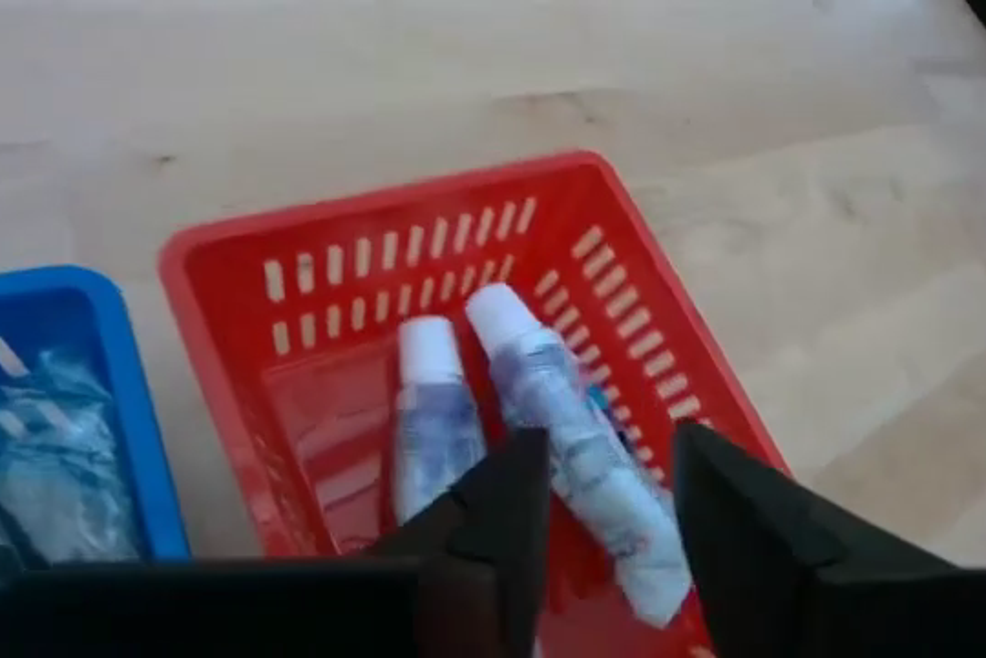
Q: Suppose two grippers wait at opposite side edges of the image. Which one, left or right, has the longer reach to the red tray near x=221, y=275?
A: right
Q: To set a cup down as far from the blue tray near x=121, y=366 as possible, which side of the image should it go on, left or right?
A: right
Q: If this photo were mirrored side-to-side, on which side of centre would the blue tray near x=121, y=366 be: left or right?
A: right
